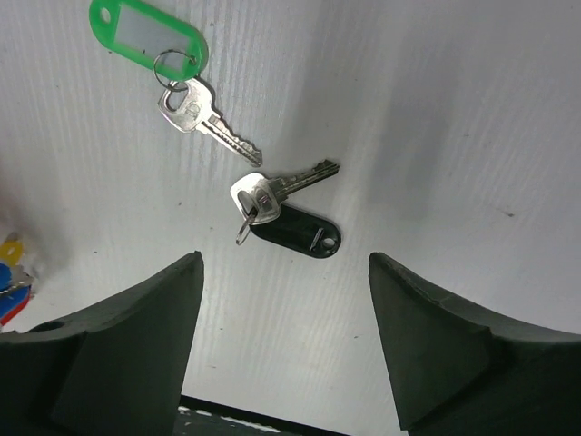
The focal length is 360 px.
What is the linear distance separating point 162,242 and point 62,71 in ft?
0.307

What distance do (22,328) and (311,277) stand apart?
0.729 feet

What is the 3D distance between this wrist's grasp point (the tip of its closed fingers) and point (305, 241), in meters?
0.033

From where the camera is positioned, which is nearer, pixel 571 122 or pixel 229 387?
pixel 571 122

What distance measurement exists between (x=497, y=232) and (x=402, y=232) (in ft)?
0.143

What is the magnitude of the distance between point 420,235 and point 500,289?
0.054m

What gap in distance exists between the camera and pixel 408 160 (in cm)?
15.5

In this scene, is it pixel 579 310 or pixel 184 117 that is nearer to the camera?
pixel 184 117

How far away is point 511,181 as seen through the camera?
0.502 ft

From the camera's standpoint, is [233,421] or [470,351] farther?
[233,421]

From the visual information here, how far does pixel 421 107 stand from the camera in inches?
5.64

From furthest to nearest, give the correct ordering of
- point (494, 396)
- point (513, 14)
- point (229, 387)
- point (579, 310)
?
point (229, 387) > point (579, 310) > point (513, 14) > point (494, 396)

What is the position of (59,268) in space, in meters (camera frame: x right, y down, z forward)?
(-0.144, 0.031, 0.220)

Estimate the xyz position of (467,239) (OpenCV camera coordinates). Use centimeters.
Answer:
(8.5, 1.0, 17.0)

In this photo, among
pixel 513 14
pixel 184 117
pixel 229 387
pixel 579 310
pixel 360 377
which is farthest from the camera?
pixel 229 387

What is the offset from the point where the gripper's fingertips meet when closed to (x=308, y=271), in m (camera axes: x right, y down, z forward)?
(0.012, 0.011, 0.044)

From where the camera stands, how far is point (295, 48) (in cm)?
13.9

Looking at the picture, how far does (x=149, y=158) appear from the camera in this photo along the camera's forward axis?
0.172 metres

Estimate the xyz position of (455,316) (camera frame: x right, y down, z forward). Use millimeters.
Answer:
(38, 22, 81)

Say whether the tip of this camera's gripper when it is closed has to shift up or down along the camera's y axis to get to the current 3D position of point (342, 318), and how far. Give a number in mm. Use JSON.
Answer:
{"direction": "down", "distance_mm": 41}

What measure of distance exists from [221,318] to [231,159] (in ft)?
0.350

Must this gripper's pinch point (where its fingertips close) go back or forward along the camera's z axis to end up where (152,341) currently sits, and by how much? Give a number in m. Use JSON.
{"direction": "back", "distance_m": 0.056}

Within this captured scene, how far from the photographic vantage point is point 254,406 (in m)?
0.265

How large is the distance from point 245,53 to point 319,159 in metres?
0.054

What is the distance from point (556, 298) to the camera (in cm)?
18.0

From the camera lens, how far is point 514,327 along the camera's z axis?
0.073 metres

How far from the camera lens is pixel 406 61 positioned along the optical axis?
13.5 centimetres
